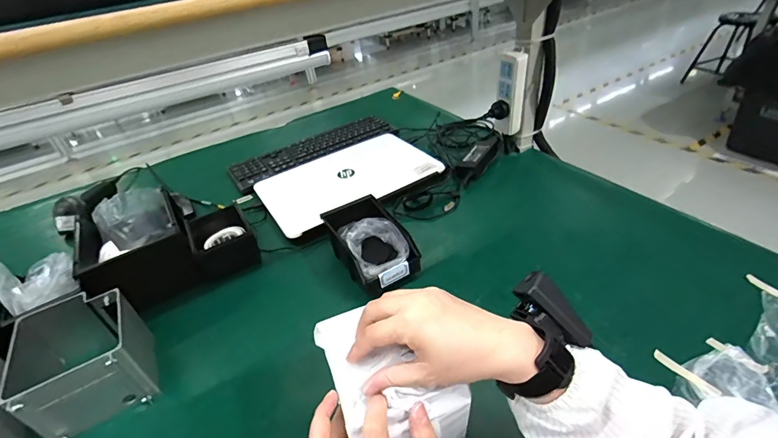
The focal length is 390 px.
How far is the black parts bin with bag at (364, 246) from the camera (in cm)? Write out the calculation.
Edge pixels: (349, 202), (397, 288)
Real span ≈ 16.8 cm
Span in the image = √((397 - 349)² + (288 - 202)²) = 98 px
Depth = focal length × real span / span in the image = 390 × 16.8 / 98 = 66.9 cm
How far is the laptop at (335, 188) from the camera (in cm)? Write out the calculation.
Edge pixels: (270, 214), (417, 148)
Real span ≈ 36.4 cm
Span in the image = √((417 - 270)² + (214 - 148)²) = 161 px
Depth = focal length × real span / span in the image = 390 × 36.4 / 161 = 88.2 cm
